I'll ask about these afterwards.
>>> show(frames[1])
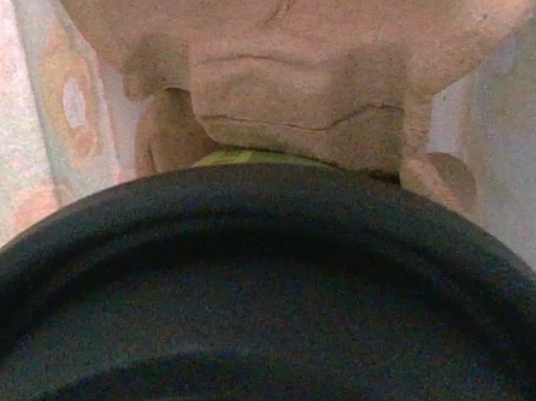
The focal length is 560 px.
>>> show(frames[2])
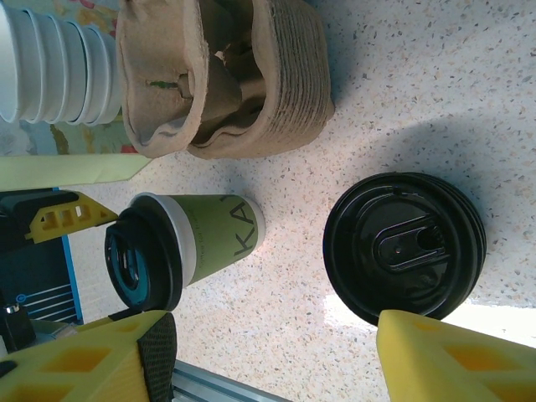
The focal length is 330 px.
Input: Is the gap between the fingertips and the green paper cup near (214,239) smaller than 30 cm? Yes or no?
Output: yes
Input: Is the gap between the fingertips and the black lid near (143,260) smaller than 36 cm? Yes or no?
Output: yes
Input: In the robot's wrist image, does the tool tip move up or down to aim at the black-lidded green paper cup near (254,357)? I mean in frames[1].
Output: up
